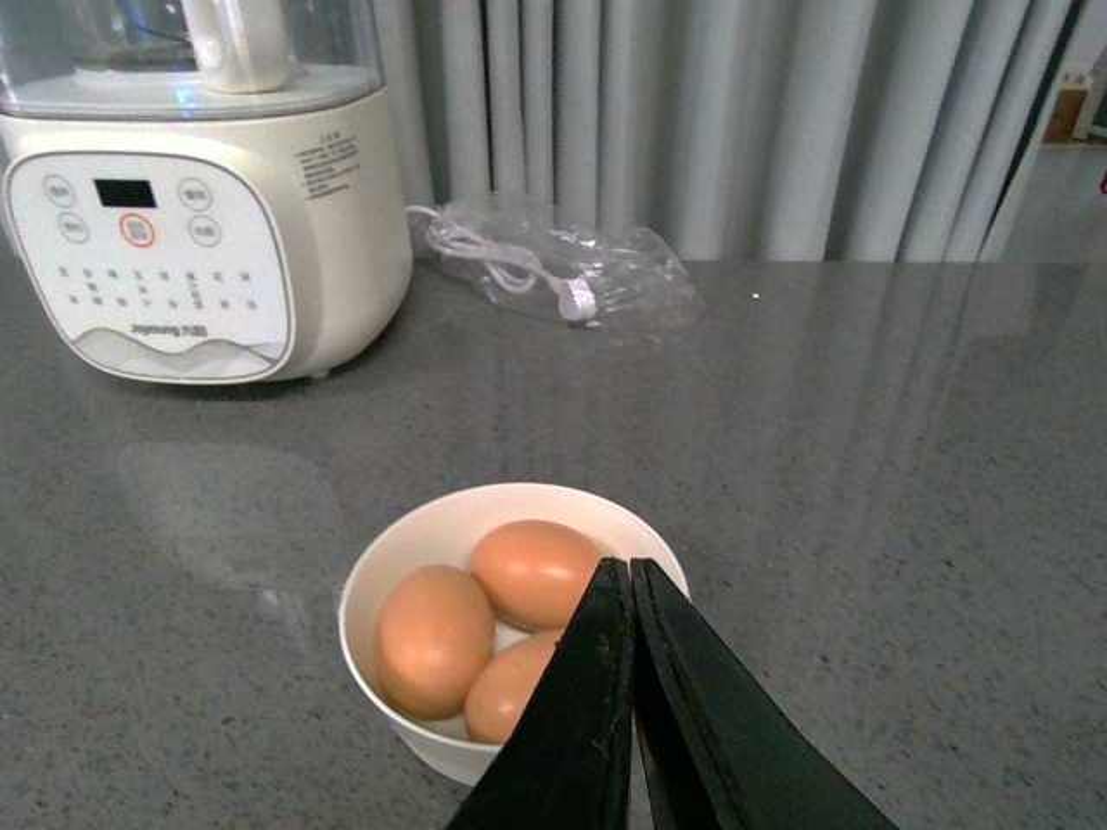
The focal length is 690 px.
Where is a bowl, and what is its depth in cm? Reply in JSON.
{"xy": [440, 531], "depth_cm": 27.0}
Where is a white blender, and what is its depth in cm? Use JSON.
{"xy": [204, 199], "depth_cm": 34.9}
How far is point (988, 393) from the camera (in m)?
0.441
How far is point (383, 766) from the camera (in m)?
0.230
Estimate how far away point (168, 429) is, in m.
0.406
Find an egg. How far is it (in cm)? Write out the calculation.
Pixel: (436, 626)
Opposite edges: (435, 566), (435, 718)
Size in the image = 718 - 566 = 152 px
Actual size ≈ 5.1 cm
Distance = focal length × actual size / size in the image = 690 × 5.1 / 152 = 23.2 cm
